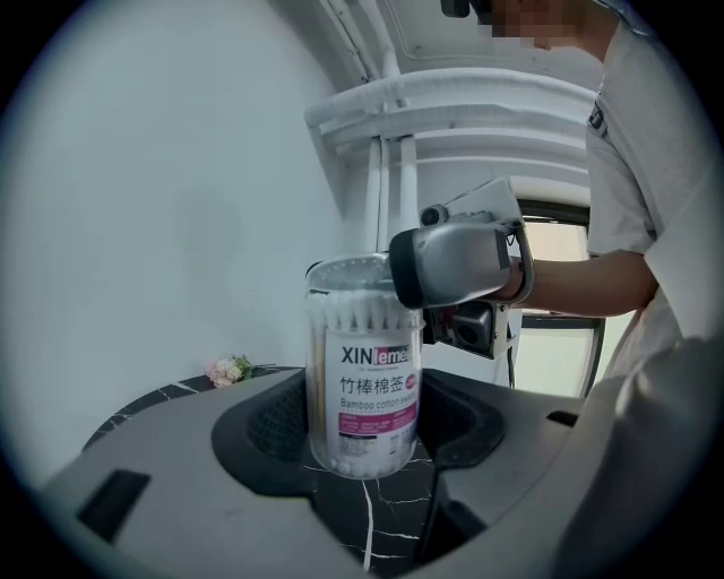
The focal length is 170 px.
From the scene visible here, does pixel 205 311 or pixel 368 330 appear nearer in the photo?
pixel 368 330

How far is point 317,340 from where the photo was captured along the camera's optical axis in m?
0.069

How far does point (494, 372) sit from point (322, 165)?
1.670 metres

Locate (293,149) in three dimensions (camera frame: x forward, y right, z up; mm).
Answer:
(721, -355, 729)

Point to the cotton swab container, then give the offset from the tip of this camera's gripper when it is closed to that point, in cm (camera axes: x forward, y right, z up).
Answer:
(362,386), offset (-4.9, -0.8, 1.5)

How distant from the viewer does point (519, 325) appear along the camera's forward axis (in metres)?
0.770

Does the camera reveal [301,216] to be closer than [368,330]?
No

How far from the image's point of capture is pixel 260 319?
25.59 inches

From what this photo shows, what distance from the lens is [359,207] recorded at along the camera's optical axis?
1.183m

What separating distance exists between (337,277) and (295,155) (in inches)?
40.49

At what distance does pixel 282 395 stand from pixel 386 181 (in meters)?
1.100

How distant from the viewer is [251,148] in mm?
515

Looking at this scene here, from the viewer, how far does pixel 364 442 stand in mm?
59

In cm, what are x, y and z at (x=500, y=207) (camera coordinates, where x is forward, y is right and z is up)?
(10.1, 10.5, 6.1)

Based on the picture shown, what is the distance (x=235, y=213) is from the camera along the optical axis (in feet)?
1.707

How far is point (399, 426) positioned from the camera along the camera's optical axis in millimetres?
63

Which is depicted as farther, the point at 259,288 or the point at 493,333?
the point at 259,288

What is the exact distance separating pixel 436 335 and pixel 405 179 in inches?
38.33
